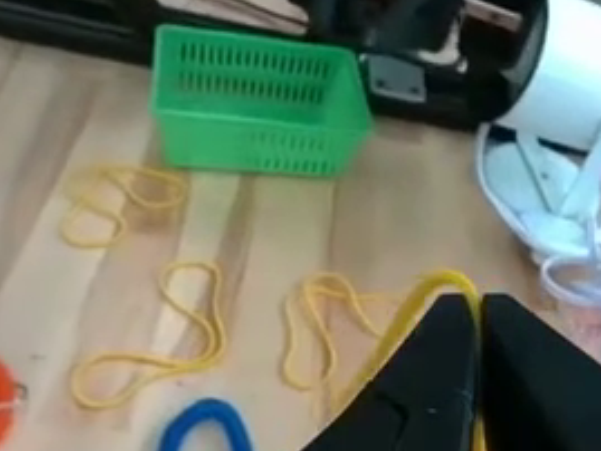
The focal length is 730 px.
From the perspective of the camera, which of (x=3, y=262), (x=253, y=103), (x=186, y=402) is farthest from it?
(x=253, y=103)

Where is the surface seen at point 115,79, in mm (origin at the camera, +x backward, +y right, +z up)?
(-612, -145, 118)

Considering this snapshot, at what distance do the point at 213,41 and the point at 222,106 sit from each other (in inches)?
2.05

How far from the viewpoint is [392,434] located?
0.07 m

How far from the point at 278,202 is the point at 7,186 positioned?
0.17m

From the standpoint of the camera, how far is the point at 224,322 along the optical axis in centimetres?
45.5

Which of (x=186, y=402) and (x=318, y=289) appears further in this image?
(x=318, y=289)

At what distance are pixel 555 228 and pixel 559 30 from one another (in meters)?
0.15

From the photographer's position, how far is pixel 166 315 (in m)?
0.45

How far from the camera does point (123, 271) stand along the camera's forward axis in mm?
470

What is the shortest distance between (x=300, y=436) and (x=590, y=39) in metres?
0.32

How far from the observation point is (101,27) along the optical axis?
2.084 ft

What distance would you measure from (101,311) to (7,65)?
0.26 m

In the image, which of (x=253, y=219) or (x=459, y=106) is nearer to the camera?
(x=253, y=219)

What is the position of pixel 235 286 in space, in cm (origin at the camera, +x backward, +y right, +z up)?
(-47.5, -3.9, -3.9)

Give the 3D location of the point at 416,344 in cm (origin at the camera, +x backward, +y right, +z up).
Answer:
(-8.6, 1.4, -1.4)

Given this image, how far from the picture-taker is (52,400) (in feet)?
1.32

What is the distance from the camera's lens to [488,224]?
56.4cm

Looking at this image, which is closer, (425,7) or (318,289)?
(425,7)

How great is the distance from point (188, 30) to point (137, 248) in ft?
0.63

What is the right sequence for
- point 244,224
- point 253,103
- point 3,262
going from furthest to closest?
point 253,103 > point 244,224 > point 3,262

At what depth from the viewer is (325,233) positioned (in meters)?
0.52

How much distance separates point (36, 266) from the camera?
0.46m
